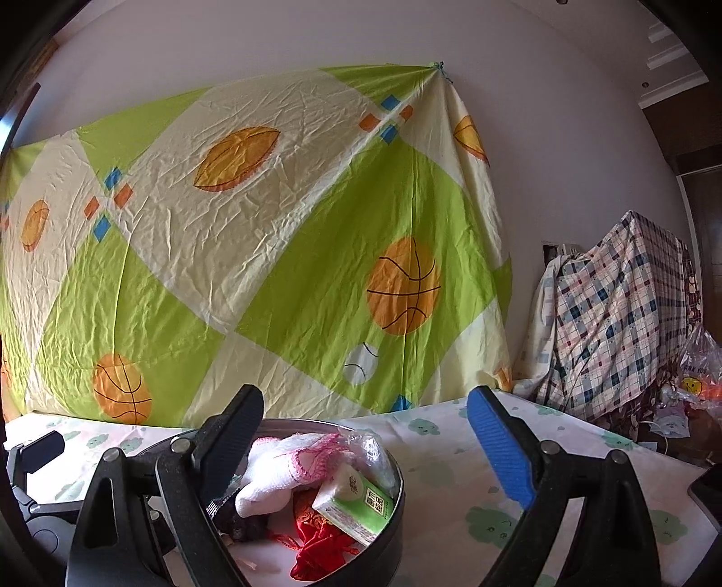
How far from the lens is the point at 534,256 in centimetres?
55.6

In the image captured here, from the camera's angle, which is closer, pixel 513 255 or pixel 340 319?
pixel 340 319

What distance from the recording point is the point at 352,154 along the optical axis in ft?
1.40

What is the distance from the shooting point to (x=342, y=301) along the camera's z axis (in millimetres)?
454

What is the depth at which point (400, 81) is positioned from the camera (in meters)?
0.45

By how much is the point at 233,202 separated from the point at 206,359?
25.5cm

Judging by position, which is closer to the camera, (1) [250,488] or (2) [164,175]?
(1) [250,488]

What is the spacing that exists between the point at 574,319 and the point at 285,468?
23.49 inches

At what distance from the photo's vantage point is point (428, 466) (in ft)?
0.95

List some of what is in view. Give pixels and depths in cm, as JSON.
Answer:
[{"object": "green-and-white tissue pack", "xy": [357, 504], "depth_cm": 16.0}]

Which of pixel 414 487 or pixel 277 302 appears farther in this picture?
pixel 277 302

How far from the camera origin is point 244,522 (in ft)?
0.53

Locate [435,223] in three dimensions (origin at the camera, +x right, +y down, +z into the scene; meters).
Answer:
(0.129, -0.158, 0.476)

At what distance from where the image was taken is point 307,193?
0.41 m

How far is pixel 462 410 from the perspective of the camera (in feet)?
1.44

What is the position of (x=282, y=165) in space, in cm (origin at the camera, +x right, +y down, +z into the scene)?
(-13.6, -24.0, 40.0)

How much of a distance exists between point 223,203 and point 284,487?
0.41 meters

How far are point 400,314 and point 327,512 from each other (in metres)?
0.35
